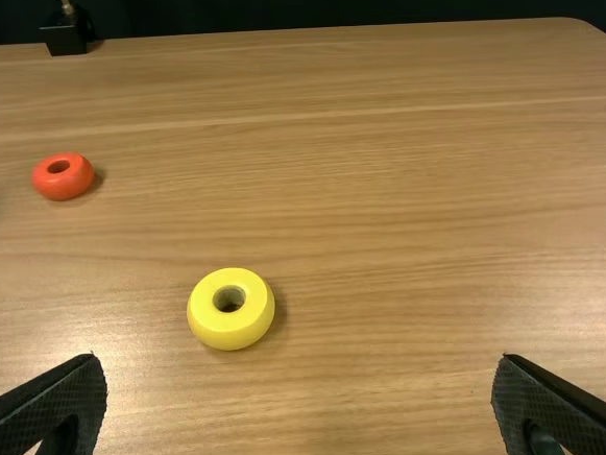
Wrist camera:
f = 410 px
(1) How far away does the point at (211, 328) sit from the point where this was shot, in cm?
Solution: ~21.0 centimeters
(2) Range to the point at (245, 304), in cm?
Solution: ~22.0 centimeters
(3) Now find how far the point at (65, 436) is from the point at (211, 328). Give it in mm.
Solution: ~128 millimeters
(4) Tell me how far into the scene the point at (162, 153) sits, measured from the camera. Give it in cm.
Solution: ~35.6 centimeters
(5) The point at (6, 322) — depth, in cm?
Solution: ~23.6 centimeters
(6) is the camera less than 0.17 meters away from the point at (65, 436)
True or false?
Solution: true
